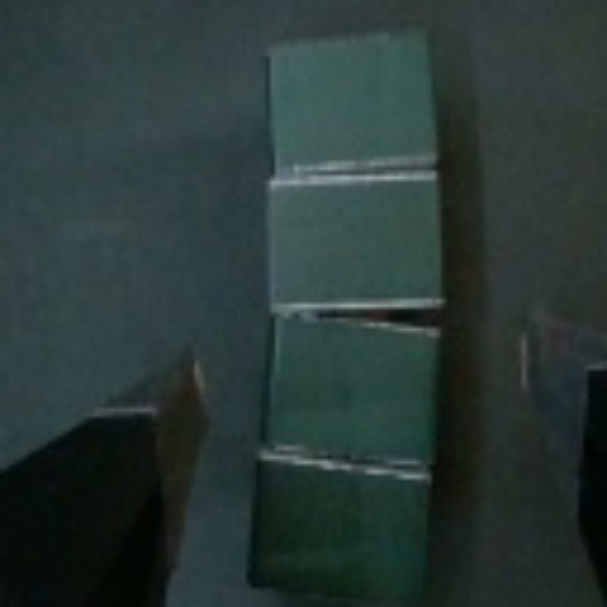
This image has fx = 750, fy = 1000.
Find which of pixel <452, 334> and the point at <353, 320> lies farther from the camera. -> Pixel <452, 334> sits farther back.
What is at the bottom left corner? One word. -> Gripper
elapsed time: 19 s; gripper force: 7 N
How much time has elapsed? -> 19 seconds have elapsed.
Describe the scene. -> Four green, block-like objects with pale edges are lined up in a column on a plain, dark grayish surface. Parts of a gripper with dark and clear-looking tips are visible on either side. The lighting is dim and the image is a bit blurry.
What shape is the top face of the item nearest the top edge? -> Roughly square
